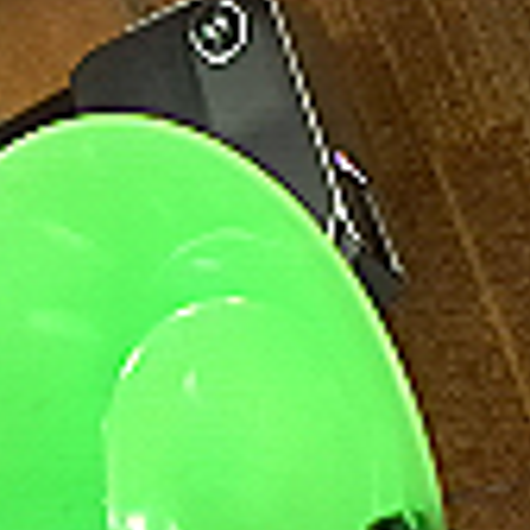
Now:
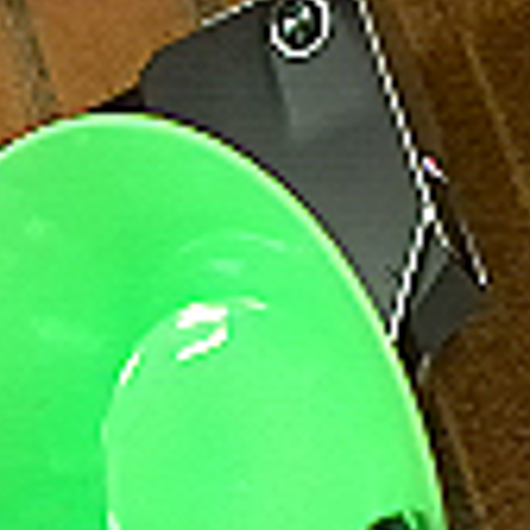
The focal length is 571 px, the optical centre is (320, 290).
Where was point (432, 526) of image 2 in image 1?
on the gripper
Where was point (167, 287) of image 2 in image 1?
moved
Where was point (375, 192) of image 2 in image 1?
hidden
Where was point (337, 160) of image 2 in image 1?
hidden
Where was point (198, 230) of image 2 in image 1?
moved
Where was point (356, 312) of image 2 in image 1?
on the gripper
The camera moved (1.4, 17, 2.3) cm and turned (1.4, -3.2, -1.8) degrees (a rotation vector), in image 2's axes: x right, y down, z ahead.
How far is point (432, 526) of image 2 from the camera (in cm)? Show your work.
Match in image 1: it moves with the camera, so can't triangulate
Estimated depth ≈ 12.0 cm
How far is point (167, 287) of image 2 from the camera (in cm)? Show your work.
Match in image 1: it moved, so can't triangulate
Estimated depth ≈ 18.5 cm
